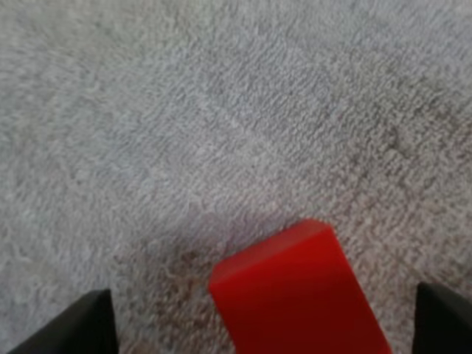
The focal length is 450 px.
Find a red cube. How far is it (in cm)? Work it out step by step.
Pixel: (287, 294)
Edge pixels: (233, 341), (356, 281)
Size in pixels = sqrt((356 - 233)^2 + (341 - 281)^2) = 137 px
True size: about 3.9 cm
Depth = focal length * true size / size in pixels = 450 * 3.9 / 137 = 12.8 cm
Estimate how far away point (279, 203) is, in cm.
16.3
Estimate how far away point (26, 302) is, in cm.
16.1
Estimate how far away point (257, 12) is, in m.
0.166
